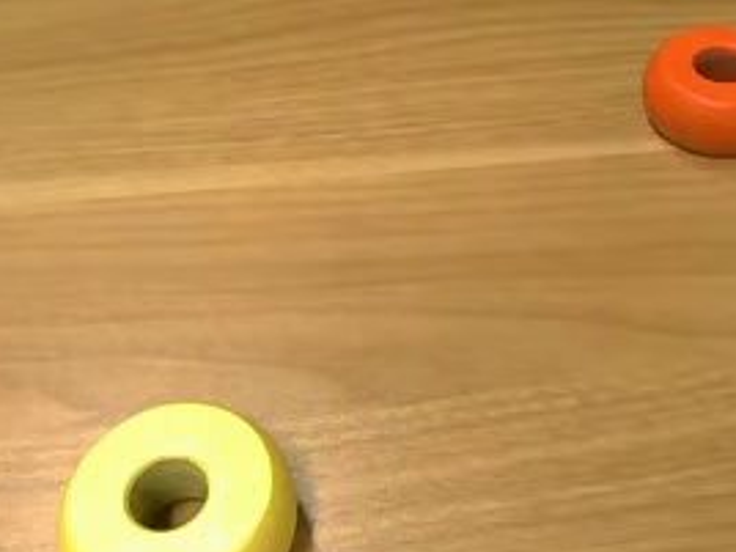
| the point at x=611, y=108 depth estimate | 32 centimetres |
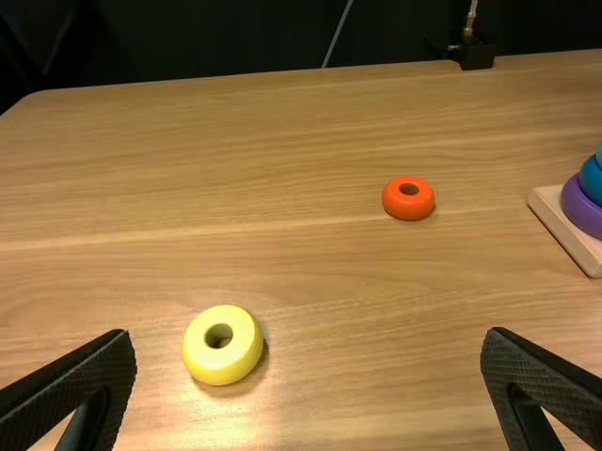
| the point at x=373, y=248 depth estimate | 29 centimetres |
